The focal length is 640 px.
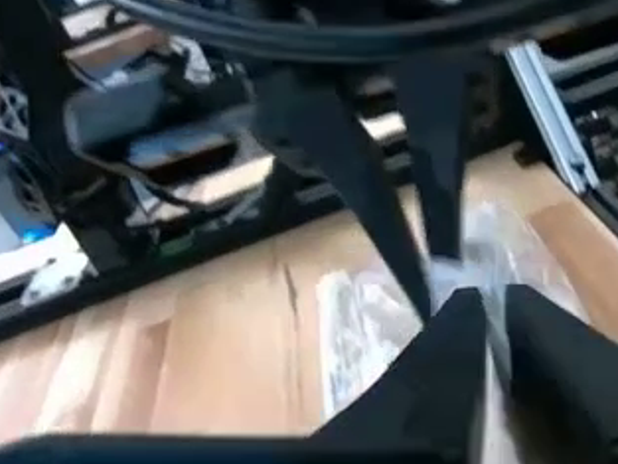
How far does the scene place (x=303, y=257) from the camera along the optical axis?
1.717ft

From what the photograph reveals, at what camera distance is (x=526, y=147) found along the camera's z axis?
0.519m

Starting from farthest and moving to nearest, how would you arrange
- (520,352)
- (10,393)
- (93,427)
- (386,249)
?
(10,393) > (93,427) > (386,249) > (520,352)

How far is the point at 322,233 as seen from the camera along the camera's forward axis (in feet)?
1.774

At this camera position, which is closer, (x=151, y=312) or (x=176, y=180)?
(x=176, y=180)

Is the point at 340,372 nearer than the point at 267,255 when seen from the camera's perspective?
Yes

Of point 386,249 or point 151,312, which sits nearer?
point 386,249

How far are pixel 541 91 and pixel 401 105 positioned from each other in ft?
1.083

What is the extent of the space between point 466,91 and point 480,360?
121mm

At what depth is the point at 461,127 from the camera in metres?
0.181

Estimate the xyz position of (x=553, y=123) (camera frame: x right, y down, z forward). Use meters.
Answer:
(0.186, -0.083, 0.461)

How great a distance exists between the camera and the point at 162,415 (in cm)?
42.9

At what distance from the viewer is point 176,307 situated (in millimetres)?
534

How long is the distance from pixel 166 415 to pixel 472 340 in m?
0.378

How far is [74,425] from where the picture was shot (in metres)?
0.460

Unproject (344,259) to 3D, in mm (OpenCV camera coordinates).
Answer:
(29, 21, 498)

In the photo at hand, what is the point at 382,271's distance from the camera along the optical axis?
0.465m

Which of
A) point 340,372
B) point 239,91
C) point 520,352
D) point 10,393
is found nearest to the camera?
point 520,352

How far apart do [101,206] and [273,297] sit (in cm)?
16.4

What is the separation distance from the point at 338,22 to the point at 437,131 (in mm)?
43

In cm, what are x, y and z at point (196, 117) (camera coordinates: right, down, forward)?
(-3.5, -3.8, 21.8)

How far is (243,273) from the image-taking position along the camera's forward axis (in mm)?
537

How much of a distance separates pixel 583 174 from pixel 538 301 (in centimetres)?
39.5
